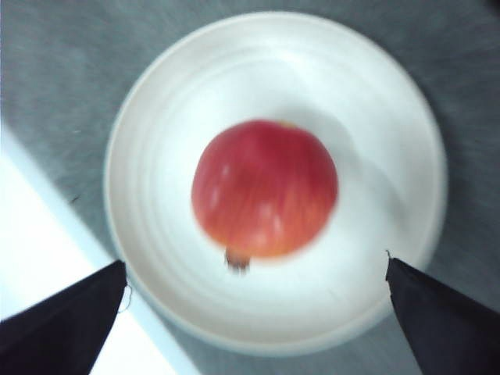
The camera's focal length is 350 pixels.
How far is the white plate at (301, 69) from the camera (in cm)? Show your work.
Actual size ≈ 20.4 cm
Endpoints: (167, 315), (380, 49)
Apparent size = √((380 − 167)² + (315 − 49)²) = 341 px
Depth = focal length × actual size / apparent size = 350 × 20.4 / 341 = 20.9 cm
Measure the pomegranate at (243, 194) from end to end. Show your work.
Actual size ≈ 7.8 cm
Endpoints: (194, 212), (333, 164)
Apparent size = √((333 − 194)² + (212 − 164)²) = 147 px
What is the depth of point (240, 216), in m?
0.167
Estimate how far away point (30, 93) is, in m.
0.266
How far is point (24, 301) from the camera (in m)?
0.281
